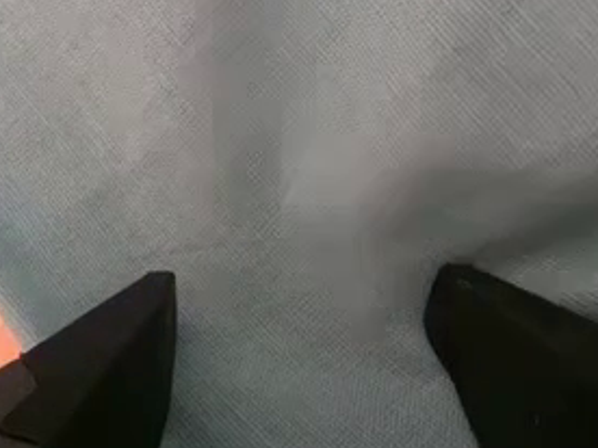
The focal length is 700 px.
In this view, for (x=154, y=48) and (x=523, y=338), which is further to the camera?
(x=154, y=48)

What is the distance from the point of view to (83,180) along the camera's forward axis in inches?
4.79

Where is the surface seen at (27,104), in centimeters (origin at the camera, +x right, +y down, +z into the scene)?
(-5.1, -2.2, 12.7)

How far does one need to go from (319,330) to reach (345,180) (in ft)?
0.077

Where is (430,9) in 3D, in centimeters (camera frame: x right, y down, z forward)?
(2.0, -3.3, 10.8)

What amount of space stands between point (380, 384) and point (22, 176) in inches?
2.87

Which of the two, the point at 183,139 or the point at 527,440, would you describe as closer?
the point at 527,440

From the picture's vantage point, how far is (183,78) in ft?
0.388

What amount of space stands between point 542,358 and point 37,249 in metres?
0.086

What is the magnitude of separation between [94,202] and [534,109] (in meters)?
0.073

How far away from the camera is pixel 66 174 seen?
123 millimetres

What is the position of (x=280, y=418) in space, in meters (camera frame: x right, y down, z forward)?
(-0.003, 0.030, 0.112)

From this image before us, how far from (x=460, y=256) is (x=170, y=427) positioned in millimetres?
54

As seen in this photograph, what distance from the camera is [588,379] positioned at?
7.4 centimetres

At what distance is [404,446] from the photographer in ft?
0.350

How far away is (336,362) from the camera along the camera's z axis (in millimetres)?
110

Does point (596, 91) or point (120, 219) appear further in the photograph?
point (120, 219)

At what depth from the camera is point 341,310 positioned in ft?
0.360

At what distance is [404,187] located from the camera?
0.105 m

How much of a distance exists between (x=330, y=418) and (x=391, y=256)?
0.087 feet

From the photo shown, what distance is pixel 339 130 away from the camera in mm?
110
